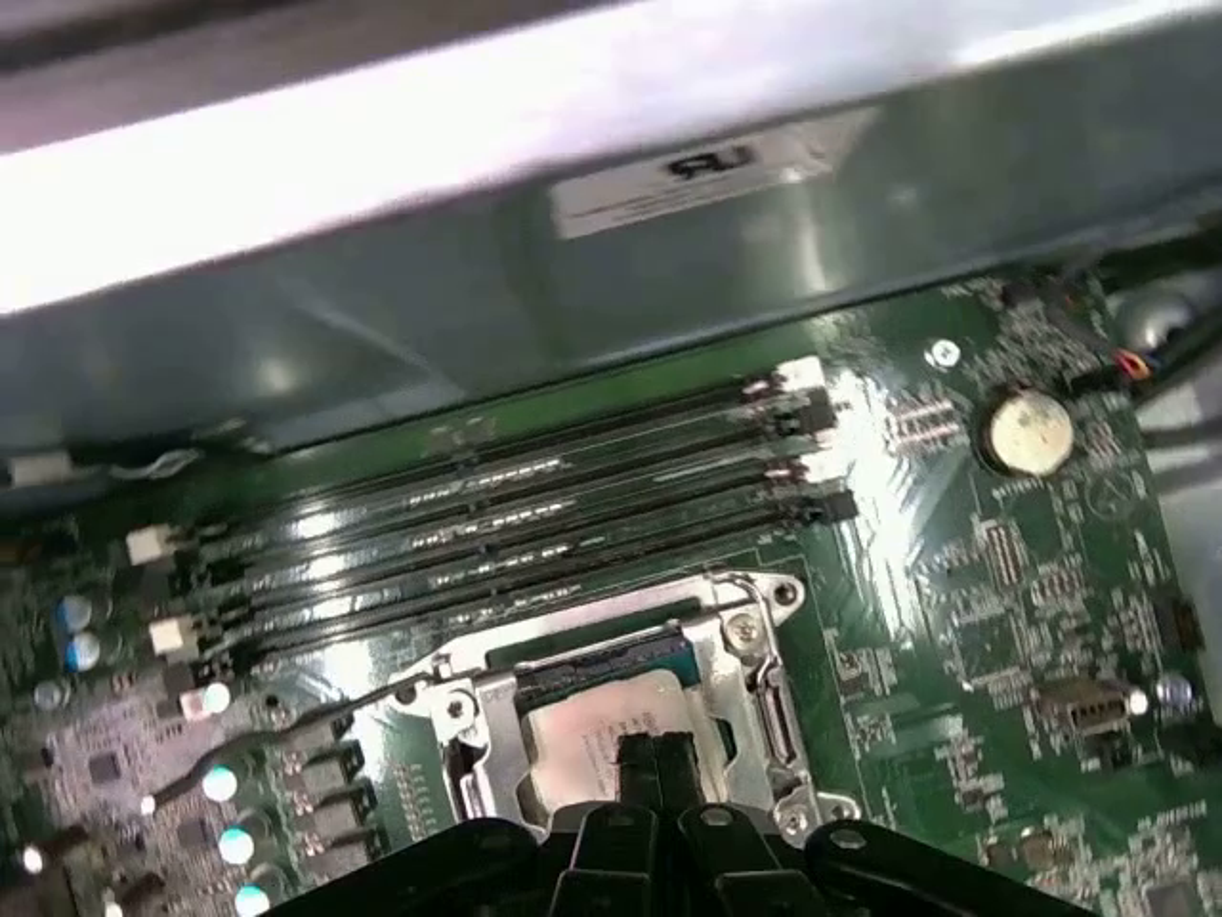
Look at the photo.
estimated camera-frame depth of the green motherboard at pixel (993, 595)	18.6 cm
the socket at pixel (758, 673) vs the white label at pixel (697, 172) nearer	the white label
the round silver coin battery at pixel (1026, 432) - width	2.1 cm
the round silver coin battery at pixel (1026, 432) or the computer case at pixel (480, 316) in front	the computer case
